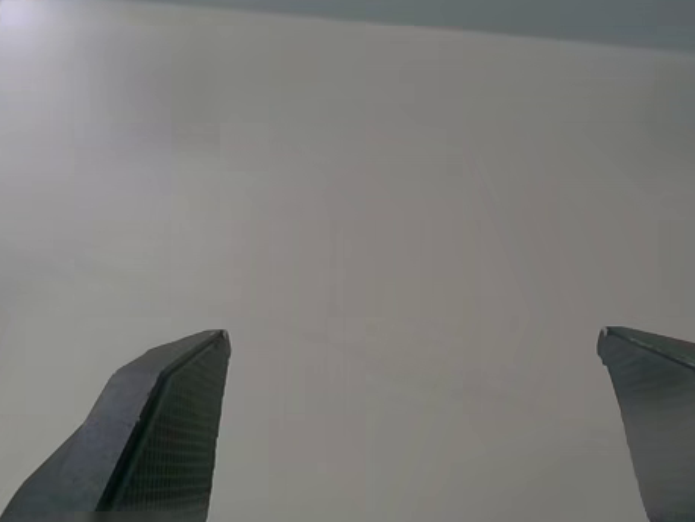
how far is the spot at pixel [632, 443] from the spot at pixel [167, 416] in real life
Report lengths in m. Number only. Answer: 0.068
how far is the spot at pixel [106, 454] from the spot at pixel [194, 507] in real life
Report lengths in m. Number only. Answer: 0.019
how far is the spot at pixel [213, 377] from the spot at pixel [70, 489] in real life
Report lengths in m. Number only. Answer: 0.034
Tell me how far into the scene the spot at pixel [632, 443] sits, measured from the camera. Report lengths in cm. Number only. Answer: 8.9
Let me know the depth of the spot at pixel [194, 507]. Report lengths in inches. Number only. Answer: 3.1
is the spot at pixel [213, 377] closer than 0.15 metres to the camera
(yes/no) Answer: yes
